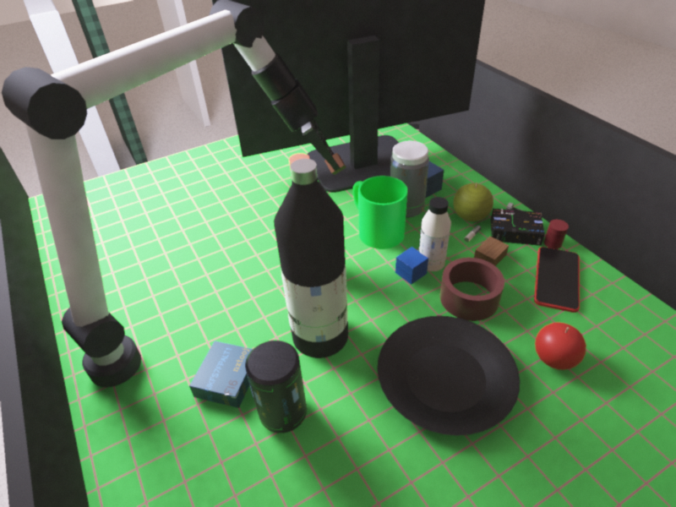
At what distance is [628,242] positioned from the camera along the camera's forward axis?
3.481 feet

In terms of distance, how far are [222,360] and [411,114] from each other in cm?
66.9

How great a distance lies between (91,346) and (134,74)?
13.86 inches

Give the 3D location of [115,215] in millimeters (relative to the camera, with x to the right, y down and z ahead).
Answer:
(-456, -77, 1032)

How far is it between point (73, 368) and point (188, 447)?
24.0 cm

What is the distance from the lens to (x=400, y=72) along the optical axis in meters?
1.019

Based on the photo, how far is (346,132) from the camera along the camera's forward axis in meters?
1.068

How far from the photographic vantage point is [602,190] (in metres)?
1.068

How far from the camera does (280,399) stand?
611 mm

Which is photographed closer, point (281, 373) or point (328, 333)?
point (281, 373)

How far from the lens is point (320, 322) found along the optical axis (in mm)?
700

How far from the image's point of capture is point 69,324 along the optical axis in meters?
0.678

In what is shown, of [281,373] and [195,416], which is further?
[195,416]

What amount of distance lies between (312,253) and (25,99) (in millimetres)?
333

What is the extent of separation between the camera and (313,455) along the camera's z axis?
0.647m

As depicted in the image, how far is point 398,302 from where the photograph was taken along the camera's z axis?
2.729 feet

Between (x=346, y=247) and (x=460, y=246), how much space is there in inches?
8.24

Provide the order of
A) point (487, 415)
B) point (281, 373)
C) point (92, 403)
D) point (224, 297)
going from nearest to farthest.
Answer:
1. point (281, 373)
2. point (487, 415)
3. point (92, 403)
4. point (224, 297)

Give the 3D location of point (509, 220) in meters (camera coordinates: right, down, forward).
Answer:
(0.317, -0.060, 0.928)

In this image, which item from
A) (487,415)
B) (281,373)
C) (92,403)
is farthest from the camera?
(92,403)

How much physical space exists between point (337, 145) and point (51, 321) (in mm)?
692

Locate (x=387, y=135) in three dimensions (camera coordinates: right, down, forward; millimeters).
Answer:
(118, -282, 1205)

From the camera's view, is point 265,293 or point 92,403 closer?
point 92,403
